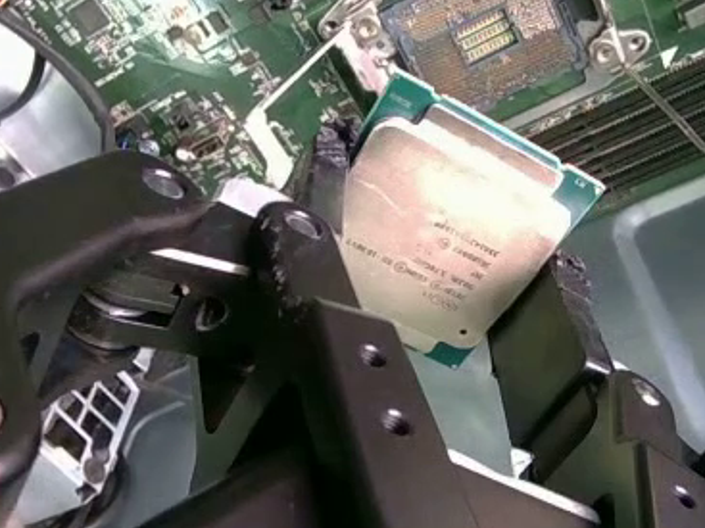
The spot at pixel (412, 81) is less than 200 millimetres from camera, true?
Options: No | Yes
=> Yes
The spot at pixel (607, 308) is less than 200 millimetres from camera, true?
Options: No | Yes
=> No
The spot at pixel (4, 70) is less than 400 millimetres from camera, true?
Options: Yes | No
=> Yes
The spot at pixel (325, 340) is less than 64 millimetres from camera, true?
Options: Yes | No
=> No
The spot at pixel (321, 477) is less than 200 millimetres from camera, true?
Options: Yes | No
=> Yes
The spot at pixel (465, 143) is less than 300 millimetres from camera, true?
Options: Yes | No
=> Yes
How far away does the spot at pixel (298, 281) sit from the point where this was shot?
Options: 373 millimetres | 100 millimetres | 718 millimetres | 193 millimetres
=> 100 millimetres
